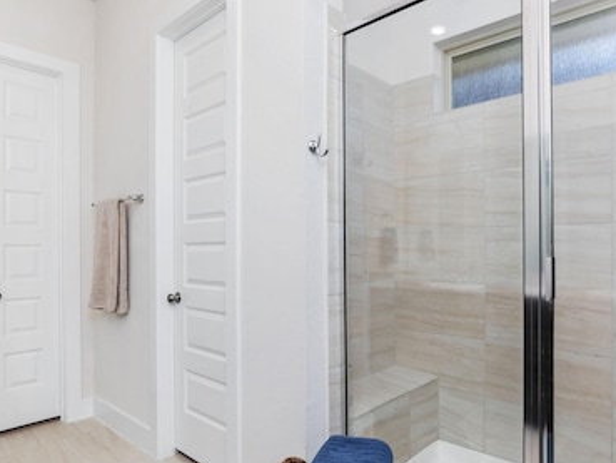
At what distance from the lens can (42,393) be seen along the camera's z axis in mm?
2906

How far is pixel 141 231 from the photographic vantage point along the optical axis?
256cm

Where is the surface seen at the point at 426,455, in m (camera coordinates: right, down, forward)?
(0.54, 1.01, 1.84)

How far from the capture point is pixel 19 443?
8.60 feet

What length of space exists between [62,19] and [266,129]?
6.89ft

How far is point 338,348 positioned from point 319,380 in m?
0.14

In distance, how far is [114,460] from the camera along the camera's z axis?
2336mm

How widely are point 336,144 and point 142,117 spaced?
138cm

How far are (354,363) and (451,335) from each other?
0.53 meters

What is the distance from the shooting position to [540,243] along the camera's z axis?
1191 mm

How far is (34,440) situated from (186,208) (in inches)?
63.7

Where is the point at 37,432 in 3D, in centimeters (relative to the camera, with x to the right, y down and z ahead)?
(-157, 120, 278)

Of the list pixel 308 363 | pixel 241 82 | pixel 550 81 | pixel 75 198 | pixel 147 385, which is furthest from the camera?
pixel 75 198

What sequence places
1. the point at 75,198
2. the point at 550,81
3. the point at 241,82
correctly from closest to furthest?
the point at 550,81 < the point at 241,82 < the point at 75,198

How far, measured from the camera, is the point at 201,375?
2.23 m

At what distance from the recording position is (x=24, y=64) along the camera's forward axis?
2.89 metres

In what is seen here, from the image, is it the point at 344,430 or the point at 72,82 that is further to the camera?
the point at 72,82

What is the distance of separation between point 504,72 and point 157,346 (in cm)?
212

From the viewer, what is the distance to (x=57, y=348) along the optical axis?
9.71ft

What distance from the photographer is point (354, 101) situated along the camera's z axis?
1.78m

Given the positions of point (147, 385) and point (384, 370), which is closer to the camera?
point (384, 370)

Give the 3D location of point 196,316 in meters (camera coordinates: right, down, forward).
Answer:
(-0.54, 0.44, 2.27)

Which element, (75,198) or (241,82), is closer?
(241,82)
